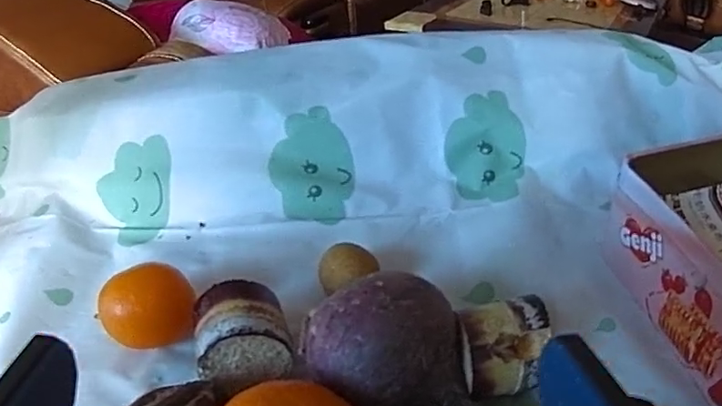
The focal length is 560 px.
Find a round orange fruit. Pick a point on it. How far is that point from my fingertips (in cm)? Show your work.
Where the fingertips would meet: at (303, 326), depth ≈ 13.1 cm
Round orange fruit: at (146, 304), depth ≈ 20.8 cm
Ahead = object depth − fingertip depth = 20.8 − 13.1 = 7.7 cm
Right of the fingertips ≈ -6.1 cm
Down from the fingertips ≈ 1.3 cm
Distance = √(ahead² + right² + down²) = √(7.7² + (-6.1)² + 1.3²) = 9.9 cm
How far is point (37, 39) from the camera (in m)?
1.025
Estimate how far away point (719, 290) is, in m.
0.149
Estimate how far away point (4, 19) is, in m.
1.038
